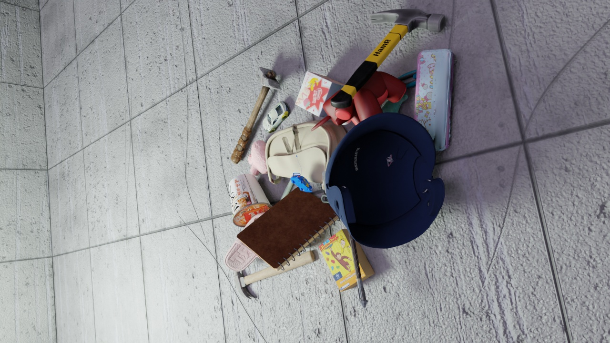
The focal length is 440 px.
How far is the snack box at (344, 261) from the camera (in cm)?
108.6
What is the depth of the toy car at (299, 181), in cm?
111.7
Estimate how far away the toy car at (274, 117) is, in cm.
127.3
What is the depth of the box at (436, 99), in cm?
93.4
